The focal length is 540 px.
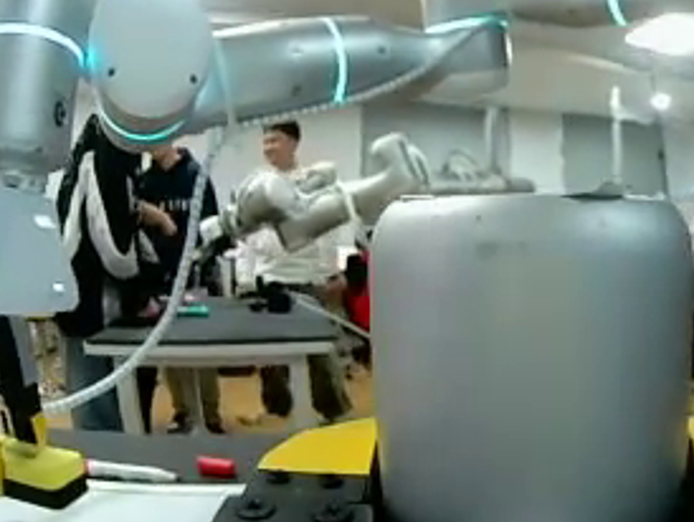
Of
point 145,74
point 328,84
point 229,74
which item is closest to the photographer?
point 145,74

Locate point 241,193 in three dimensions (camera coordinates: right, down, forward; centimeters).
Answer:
(-31.5, -18.4, 155.3)

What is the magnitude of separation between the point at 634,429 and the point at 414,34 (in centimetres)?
55.3

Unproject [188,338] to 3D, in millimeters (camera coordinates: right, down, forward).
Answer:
(-447, 213, 1433)

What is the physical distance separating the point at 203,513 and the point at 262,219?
1.178m

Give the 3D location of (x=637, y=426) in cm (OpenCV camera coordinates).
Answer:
(3.8, 2.4, 6.4)

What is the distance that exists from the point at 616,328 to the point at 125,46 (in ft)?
1.296

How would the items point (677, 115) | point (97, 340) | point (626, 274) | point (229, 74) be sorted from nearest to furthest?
point (626, 274)
point (229, 74)
point (97, 340)
point (677, 115)

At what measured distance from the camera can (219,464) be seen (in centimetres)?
50.9

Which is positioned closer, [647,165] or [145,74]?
[145,74]

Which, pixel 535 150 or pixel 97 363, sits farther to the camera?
pixel 535 150

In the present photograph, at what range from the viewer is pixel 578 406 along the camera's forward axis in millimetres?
63

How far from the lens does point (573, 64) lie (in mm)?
4240

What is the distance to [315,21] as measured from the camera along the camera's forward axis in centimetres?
50.6

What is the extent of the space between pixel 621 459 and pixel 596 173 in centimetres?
507.3

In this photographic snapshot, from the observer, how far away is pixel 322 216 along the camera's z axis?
4.844ft

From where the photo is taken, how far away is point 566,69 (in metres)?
4.253

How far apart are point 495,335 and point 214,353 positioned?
4.653 feet

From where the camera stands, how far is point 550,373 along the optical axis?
0.210 ft

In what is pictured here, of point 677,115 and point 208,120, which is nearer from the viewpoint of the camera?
point 208,120

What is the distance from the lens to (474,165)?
194.6 cm

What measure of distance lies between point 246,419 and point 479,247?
2959mm

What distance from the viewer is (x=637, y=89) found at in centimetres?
422.4
